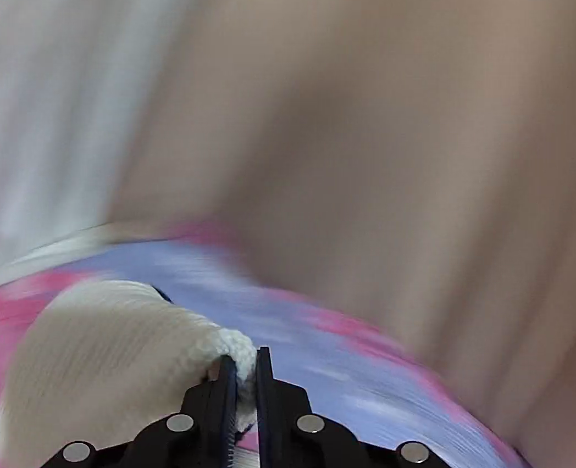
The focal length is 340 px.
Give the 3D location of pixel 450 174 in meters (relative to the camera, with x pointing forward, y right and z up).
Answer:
(0.347, 0.185, 0.070)

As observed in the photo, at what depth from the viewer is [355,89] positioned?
0.334 m

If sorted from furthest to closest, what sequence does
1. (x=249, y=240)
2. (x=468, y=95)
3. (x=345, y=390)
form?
(x=249, y=240) > (x=345, y=390) > (x=468, y=95)

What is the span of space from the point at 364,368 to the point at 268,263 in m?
0.205

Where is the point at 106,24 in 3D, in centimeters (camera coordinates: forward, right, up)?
(25.5, -17.2, 22.1)

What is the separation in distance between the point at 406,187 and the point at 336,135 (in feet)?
0.329

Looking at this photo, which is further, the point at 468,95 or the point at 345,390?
the point at 345,390

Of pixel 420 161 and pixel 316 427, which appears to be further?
pixel 420 161

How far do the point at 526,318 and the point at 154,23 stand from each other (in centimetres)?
56.6

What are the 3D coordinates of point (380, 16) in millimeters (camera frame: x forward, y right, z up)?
(286, 102, 227)

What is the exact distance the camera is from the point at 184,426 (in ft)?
0.208

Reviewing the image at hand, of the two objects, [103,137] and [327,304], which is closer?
[103,137]

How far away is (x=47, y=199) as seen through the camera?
0.341 m

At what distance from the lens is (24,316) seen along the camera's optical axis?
0.245 meters

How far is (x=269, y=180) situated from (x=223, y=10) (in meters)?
0.221

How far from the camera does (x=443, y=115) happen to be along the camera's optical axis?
1.040 ft

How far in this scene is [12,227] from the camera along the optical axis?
0.993 ft

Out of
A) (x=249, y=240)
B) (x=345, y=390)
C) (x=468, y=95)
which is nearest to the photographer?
(x=468, y=95)

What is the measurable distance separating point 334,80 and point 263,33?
0.093 metres

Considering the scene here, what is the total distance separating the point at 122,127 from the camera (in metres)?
0.339

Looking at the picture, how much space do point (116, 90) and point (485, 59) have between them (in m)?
0.393

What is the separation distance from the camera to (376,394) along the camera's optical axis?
0.398 metres

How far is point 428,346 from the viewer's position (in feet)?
1.579
